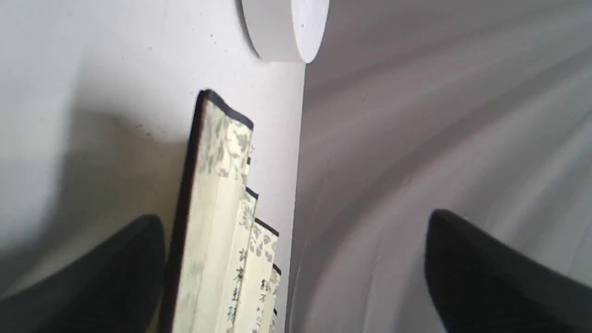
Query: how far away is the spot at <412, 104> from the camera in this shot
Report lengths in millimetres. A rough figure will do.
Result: The spot at <412, 104> sits about 1169 mm away.
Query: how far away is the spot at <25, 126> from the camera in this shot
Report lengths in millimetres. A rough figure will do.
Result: The spot at <25, 126> sits about 105 mm away.
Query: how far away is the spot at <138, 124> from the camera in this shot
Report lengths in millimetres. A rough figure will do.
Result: The spot at <138, 124> sits about 156 mm away.
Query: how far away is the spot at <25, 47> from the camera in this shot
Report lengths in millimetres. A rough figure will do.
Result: The spot at <25, 47> sits about 103 mm away.
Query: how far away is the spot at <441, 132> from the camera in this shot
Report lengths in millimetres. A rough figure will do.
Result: The spot at <441, 132> sits about 1177 mm away.
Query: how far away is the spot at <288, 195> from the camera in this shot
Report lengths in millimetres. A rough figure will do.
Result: The spot at <288, 195> sits about 450 mm away.
